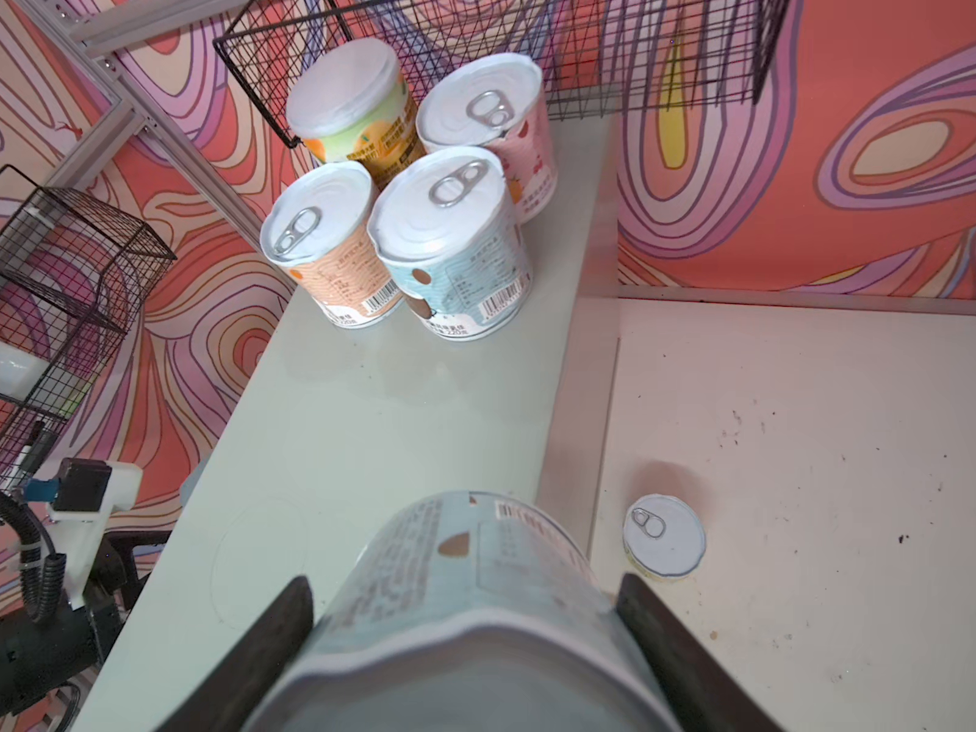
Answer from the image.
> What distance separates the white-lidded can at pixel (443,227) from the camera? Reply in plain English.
Roughly 198 millimetres from the viewpoint.
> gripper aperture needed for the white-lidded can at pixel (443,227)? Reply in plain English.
Something like 67 millimetres.
